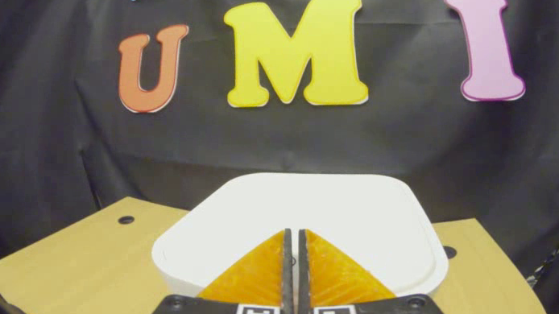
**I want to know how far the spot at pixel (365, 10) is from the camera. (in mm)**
473 mm.

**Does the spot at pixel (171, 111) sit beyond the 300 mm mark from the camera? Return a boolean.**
True

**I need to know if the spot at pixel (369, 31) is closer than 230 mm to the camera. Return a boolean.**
False

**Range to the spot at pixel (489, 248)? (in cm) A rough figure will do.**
41 cm.

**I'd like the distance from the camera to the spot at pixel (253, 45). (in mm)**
577 mm.

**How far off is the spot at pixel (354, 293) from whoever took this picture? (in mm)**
90 mm.

